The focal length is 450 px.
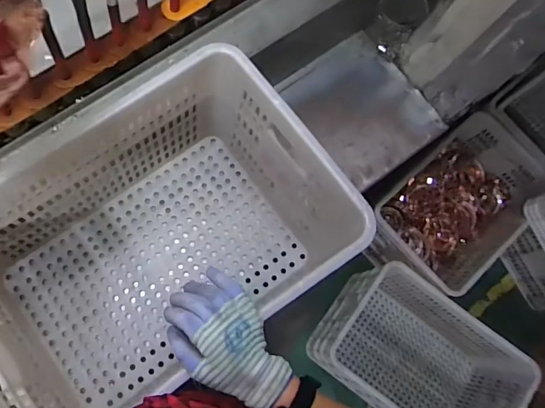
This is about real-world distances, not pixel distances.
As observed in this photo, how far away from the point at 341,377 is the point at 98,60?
1163 mm

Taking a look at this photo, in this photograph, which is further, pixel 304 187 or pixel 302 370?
pixel 302 370

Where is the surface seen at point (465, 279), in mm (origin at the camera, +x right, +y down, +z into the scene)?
(592, 237, 1452)

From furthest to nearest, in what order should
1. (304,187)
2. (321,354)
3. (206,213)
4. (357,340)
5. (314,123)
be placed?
1. (357,340)
2. (321,354)
3. (314,123)
4. (206,213)
5. (304,187)

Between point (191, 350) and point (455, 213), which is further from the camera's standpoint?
point (455, 213)

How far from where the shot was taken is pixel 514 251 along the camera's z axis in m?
1.71

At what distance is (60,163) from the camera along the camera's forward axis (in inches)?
23.43

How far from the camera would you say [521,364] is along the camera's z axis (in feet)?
4.53

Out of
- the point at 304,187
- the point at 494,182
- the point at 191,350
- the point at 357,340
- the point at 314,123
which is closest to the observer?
the point at 191,350

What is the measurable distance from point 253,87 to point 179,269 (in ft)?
1.21

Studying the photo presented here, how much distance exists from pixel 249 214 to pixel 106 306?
1.045ft

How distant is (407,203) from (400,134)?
0.64 metres

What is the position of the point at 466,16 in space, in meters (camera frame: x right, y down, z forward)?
(0.324, -0.318, 0.813)

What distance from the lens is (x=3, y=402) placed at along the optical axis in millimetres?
496

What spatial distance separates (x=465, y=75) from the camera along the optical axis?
882 millimetres

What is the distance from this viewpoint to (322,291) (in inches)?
61.15

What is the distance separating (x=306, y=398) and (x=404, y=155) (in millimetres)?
621

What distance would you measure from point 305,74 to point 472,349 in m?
1.08

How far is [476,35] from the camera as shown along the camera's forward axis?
2.668 ft

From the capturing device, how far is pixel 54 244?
786 millimetres

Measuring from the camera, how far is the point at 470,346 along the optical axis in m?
1.49

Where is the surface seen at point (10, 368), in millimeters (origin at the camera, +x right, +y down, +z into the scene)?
(-361, 227, 569)

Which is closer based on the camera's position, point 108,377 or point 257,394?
point 257,394
